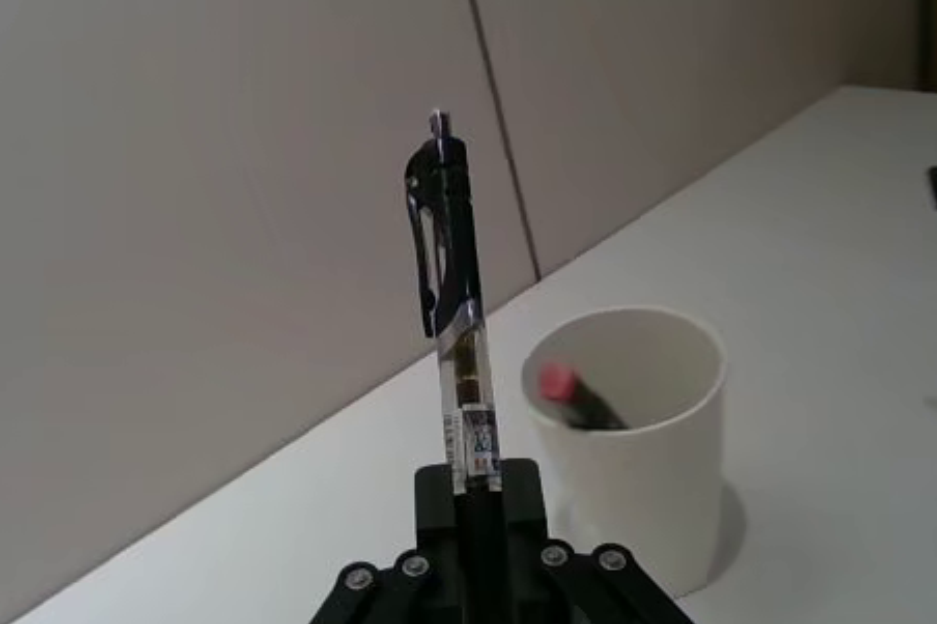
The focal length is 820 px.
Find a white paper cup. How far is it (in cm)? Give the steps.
Position in the image: (641, 484)
Endpoints: (545, 447), (719, 453)
Size in pixels = √((719 - 545)² + (453 - 447)²) = 174 px
Real size ≈ 6.9 cm
Distance = focal length · real size / size in pixels = 820 · 6.9 / 174 = 32.5 cm
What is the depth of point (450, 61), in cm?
54.2
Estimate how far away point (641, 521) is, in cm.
33.2
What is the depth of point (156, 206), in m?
0.45
